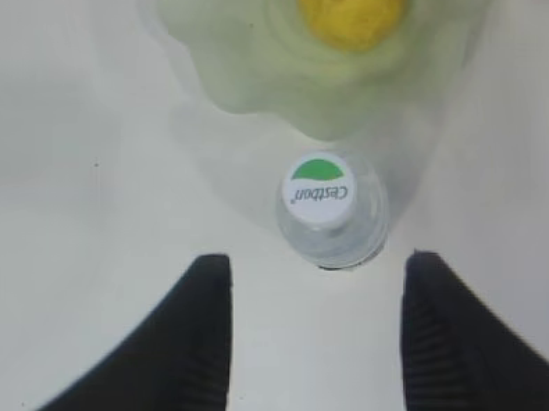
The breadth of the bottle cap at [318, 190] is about 3.1 cm.
